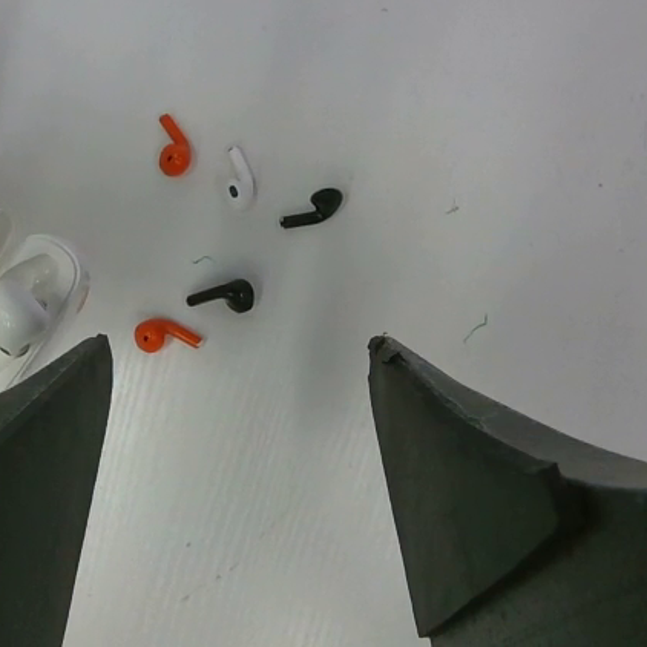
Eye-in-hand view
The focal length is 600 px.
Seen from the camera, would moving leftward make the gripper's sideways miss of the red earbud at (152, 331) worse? no
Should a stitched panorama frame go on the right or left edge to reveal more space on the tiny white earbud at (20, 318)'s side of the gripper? left
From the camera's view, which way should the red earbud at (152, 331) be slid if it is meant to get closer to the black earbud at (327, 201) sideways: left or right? right
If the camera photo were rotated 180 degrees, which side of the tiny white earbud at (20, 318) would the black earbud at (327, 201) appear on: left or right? left
